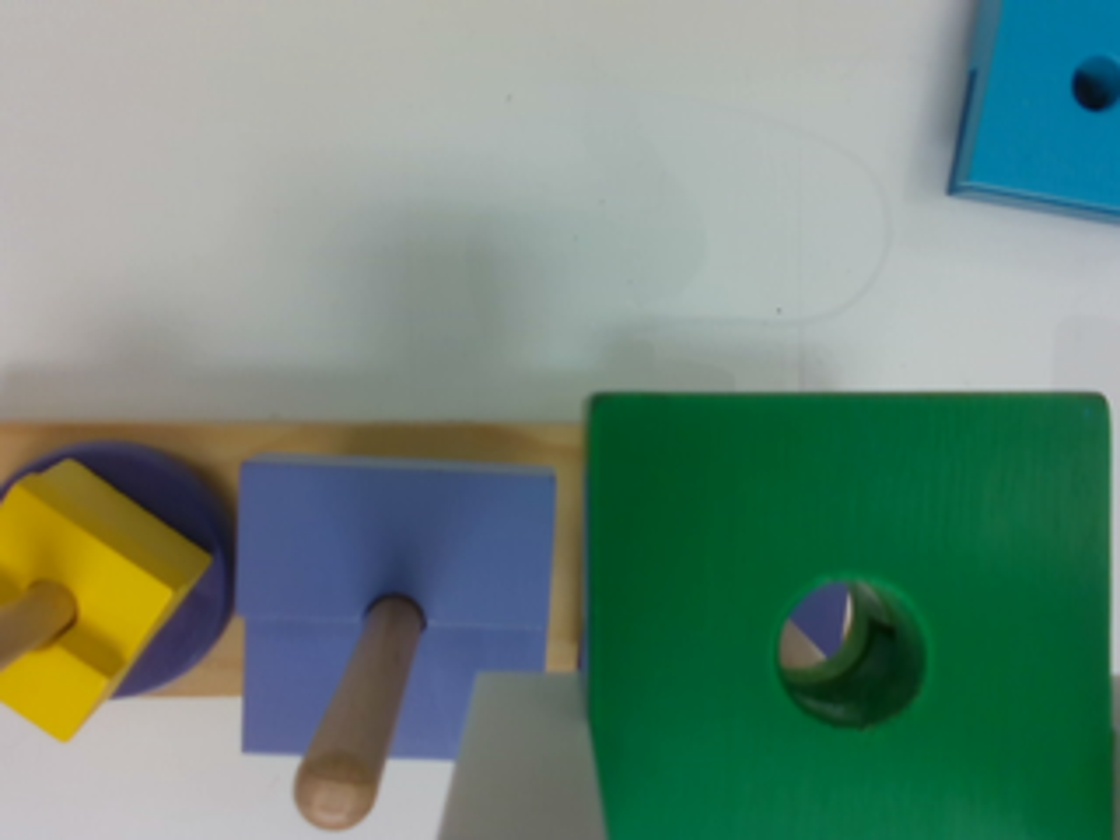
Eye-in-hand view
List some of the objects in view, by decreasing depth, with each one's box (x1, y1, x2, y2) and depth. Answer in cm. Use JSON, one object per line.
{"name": "wooden peg board", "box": [0, 424, 584, 696], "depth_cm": 32.9}
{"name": "blue block", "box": [948, 0, 1120, 220], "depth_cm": 32.4}
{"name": "purple round disc", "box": [0, 441, 234, 696], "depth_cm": 31.0}
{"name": "yellow block", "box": [0, 462, 210, 742], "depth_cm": 27.7}
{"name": "purple rectangular block", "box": [242, 620, 546, 760], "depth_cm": 27.1}
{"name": "blue block", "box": [238, 455, 556, 760], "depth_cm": 26.1}
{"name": "purple rectangular block", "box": [238, 455, 553, 626], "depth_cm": 26.1}

